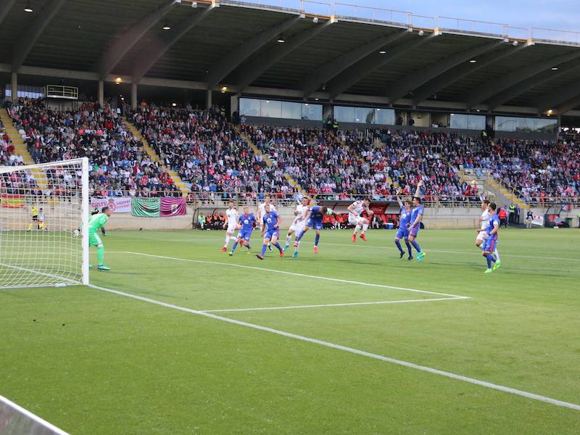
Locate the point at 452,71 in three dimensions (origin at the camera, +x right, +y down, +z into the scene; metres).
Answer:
(13.58, -12.19, 59.59)

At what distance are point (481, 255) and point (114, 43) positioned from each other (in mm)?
32750

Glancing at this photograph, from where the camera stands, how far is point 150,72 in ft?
181

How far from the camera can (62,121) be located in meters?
48.8

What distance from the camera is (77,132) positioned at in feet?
158

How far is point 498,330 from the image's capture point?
984 cm

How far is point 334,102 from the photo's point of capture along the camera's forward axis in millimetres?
62902

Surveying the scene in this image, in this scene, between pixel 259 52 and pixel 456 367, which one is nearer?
pixel 456 367

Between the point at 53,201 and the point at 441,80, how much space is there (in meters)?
38.2

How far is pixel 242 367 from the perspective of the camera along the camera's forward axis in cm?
732

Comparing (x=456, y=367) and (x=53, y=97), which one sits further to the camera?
(x=53, y=97)

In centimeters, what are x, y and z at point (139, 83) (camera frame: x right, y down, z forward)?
(-1156, -1033, 5454)

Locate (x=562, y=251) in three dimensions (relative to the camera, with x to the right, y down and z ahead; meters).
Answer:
(10.17, 1.29, 26.73)

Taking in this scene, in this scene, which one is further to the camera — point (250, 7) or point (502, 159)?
point (502, 159)

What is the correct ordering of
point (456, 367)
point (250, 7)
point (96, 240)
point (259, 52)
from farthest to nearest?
point (259, 52) → point (250, 7) → point (96, 240) → point (456, 367)

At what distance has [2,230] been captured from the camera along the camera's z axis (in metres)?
27.7

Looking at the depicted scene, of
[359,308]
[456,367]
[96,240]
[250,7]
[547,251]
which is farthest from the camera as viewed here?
[250,7]

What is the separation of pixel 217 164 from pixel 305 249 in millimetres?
25706

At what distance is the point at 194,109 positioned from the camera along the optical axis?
58620mm

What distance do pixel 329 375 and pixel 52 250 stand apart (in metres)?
19.2

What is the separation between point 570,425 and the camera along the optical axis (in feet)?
18.2

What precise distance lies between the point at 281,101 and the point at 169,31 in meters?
16.2

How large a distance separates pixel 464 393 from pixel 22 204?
28277 millimetres
